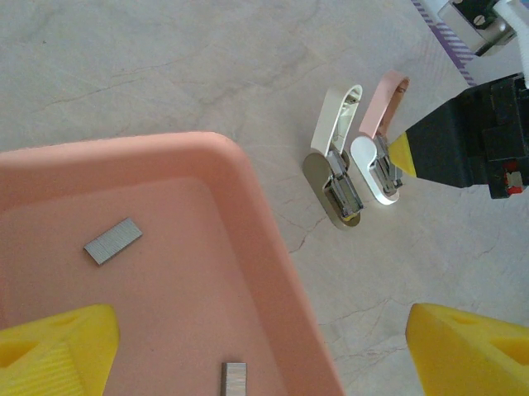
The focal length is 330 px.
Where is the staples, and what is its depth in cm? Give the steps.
Location: (112, 241)
Opposite edges: (107, 231), (120, 251)
Size in pixels = √((120 − 107)² + (251 − 231)²) = 24 px
Physical size ≈ 1.3 cm
Depth = focal length × physical size / size in pixels = 330 × 1.3 / 24 = 17.9 cm
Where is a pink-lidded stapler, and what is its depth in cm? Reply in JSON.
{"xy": [384, 102], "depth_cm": 26.0}
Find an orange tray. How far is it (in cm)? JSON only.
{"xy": [125, 148], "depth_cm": 15.5}
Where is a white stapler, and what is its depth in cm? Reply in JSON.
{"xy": [335, 124], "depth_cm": 22.5}
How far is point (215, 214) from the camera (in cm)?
20.7
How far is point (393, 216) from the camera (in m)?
0.294
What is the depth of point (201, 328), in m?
0.178
